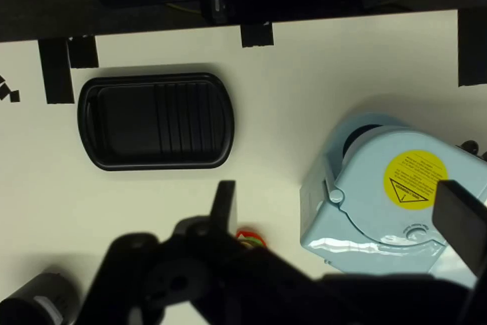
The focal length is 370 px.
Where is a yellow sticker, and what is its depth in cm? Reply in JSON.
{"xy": [415, 171], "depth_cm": 38.9}
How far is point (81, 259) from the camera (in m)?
0.699
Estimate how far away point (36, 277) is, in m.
0.689
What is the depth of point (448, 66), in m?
0.558
